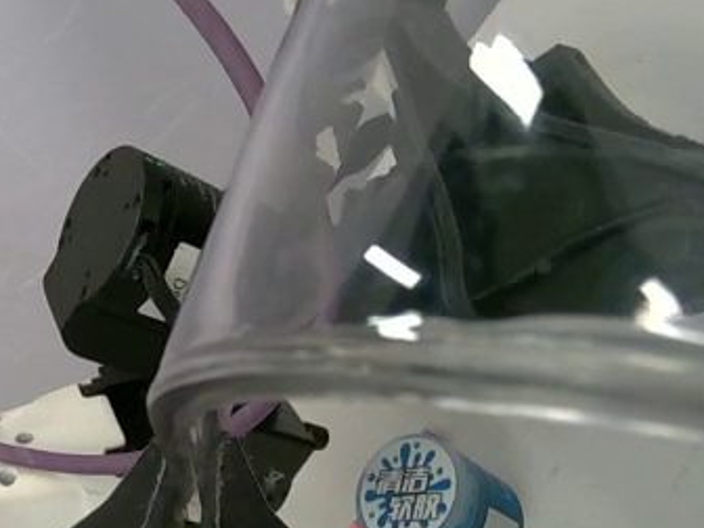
<question>I'd like the distance from the camera to the point at (13,357). Tell me briefly.</question>
<answer>Approximately 64.2 cm.</answer>
<question>Compute the depth of the point at (183,474) in camera coordinates. Tell me briefly.</question>
<answer>It's about 11.7 cm away.</answer>
<question>please estimate depth for the point at (135,309)
Tell me briefly.</question>
<answer>26.8 cm, roughly.</answer>
<question>the point at (288,462) vs the point at (262,49), which is further away
Tell me briefly.</question>
<answer>the point at (262,49)</answer>
<question>How far does the point at (141,185) lie from the point of view of this shot? Tell me briefly.</question>
<answer>25.8 cm, roughly.</answer>
<question>The point at (135,357) closer than 40 cm to the lens? Reply YES or NO.</question>
<answer>YES</answer>
